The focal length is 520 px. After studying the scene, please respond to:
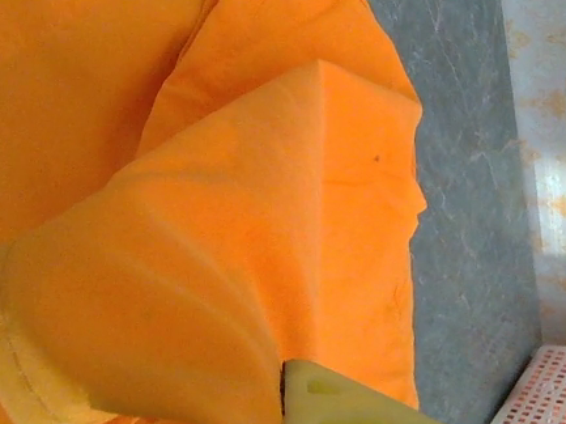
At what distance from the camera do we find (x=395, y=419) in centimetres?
7.2

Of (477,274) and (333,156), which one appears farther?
(477,274)

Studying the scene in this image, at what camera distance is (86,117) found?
0.622ft

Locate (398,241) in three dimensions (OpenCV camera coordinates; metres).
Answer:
(0.076, 0.019, 0.343)

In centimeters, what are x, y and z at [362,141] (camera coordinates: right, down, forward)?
(4.5, -4.0, 29.3)

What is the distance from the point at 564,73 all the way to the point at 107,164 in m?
0.460

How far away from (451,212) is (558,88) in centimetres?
18.2

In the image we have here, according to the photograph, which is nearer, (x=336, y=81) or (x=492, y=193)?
(x=336, y=81)

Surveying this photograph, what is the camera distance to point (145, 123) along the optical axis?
20.3cm

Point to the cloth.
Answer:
(188, 213)

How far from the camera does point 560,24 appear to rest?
460mm

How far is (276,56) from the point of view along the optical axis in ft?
0.799

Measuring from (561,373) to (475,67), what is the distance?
434mm

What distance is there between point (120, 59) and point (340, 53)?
0.121m

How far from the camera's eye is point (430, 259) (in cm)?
43.7

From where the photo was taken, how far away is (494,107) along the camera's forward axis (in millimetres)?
468

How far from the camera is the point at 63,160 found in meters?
0.185

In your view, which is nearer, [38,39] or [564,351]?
[38,39]
